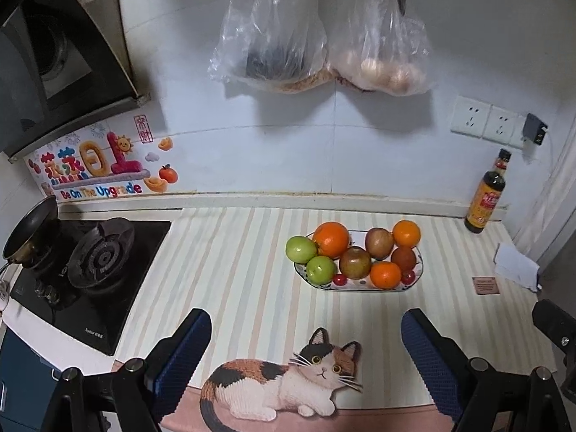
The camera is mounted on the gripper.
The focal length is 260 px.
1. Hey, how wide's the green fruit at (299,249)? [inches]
About 2.3 inches, judging by the image.
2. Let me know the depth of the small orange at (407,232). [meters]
Depth: 0.497 meters.
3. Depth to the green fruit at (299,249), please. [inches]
I'd say 18.8 inches.
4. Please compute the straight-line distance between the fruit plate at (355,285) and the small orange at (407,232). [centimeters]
About 15.1 centimeters apart.
